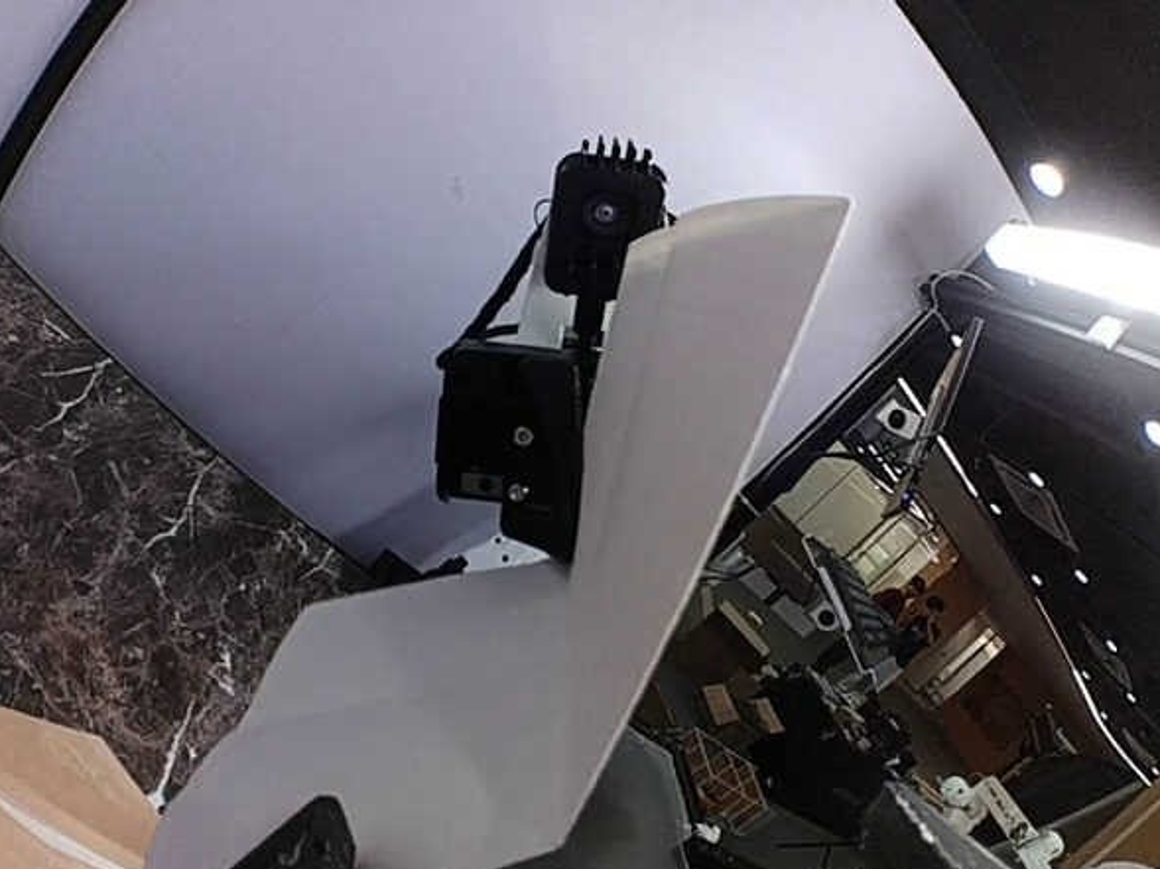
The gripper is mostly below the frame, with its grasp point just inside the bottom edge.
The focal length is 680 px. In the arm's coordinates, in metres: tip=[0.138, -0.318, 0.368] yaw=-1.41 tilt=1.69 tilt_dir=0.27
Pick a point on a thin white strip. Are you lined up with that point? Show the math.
Thin white strip: pixel (81, 856)
Going straight down, the gripper lands: below the image
Offset right in the image ≈ -0.075 m
Offset up in the image ≈ 0.125 m
Image right, in the arm's axes = (cos(yaw), sin(yaw)) = (cos(-1.41), sin(-1.41)) = (0.160, -0.987)
Image up, in the arm's axes = (-sin(yaw), cos(yaw)) = (0.987, 0.160)
Move = offset right × image right + offset up × image up = -0.075 × (0.160, -0.987) + 0.125 × (0.987, 0.160) = (0.111, 0.094) m
New position = tip + move = (0.138, -0.318) + (0.111, 0.094) = (0.249, -0.224) m
Distance to move = √(0.111² + 0.094²) = 0.145 m
Lined up (within 0.02 m)? 0.145 ≥ 0.02, so no
